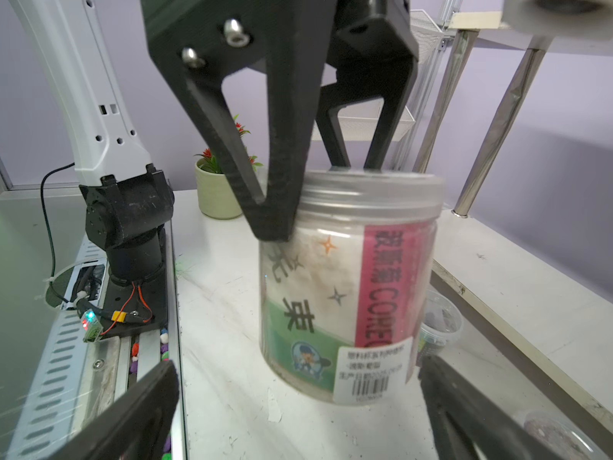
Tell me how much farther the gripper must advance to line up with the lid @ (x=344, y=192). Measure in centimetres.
1.9 cm or so.

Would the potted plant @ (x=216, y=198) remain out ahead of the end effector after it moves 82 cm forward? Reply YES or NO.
NO

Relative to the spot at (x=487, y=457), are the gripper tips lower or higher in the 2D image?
The gripper tips are higher in the 2D image.

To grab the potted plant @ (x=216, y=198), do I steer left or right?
That's left.

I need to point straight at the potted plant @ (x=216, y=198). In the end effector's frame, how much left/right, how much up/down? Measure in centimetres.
Move the gripper 15.8 cm to the left and 8.9 cm down.

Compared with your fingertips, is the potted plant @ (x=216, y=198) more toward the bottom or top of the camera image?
The potted plant @ (x=216, y=198) is closer to the top edge than the fingertips.

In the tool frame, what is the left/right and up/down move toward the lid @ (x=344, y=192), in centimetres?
To center the lid @ (x=344, y=192) on the tool axis, the gripper moves 1.5 cm to the right and 5.8 cm up.

